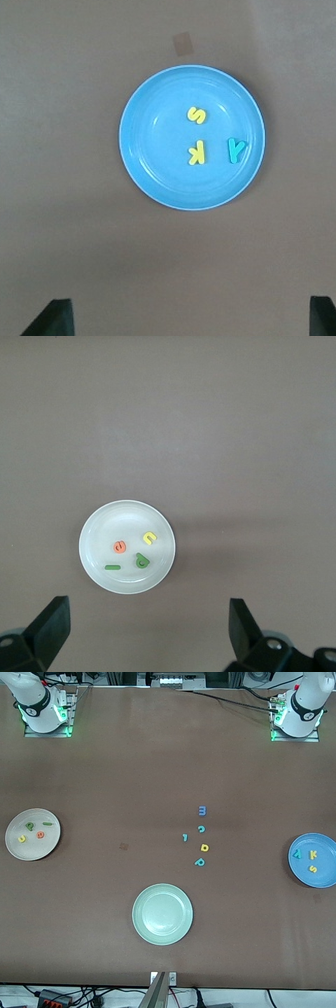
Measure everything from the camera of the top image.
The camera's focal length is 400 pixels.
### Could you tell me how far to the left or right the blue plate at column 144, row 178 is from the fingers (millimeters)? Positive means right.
-94

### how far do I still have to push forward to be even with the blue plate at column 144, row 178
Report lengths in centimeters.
39.6

